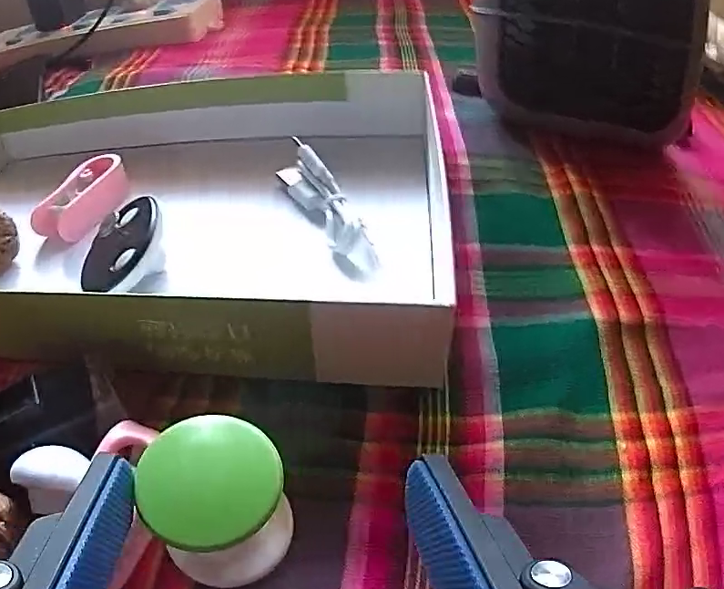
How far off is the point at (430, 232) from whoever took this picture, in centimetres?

Looks like 21.3 centimetres.

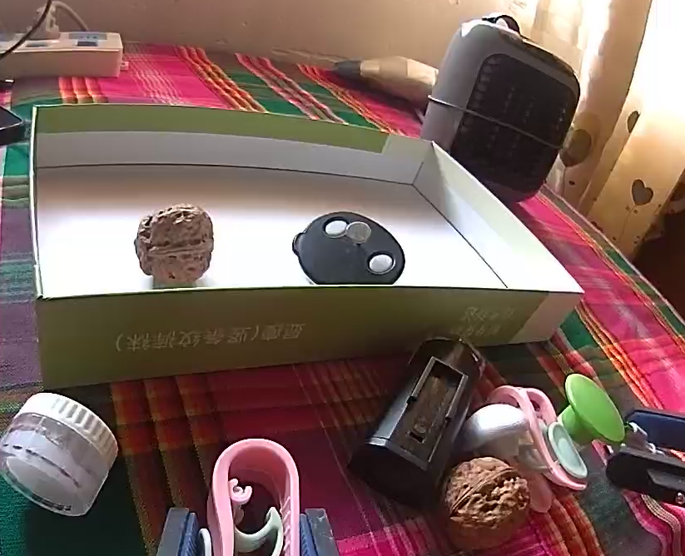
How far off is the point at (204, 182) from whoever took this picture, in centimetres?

Looks like 25.4 centimetres.

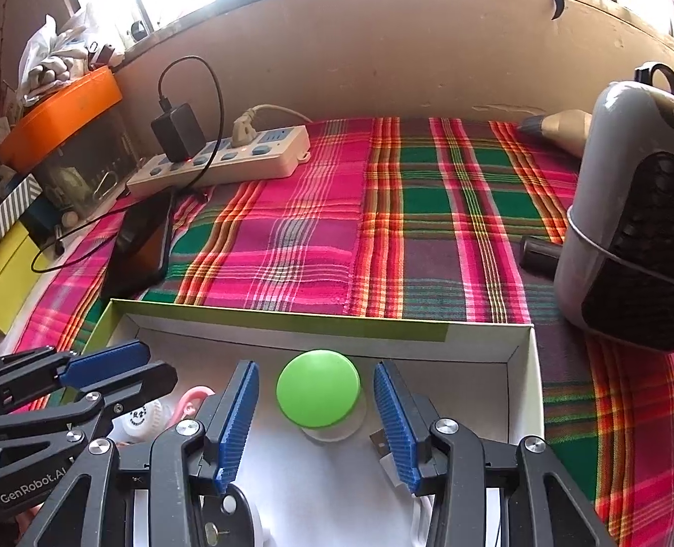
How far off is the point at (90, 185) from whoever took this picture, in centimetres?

Looks like 37.8 centimetres.

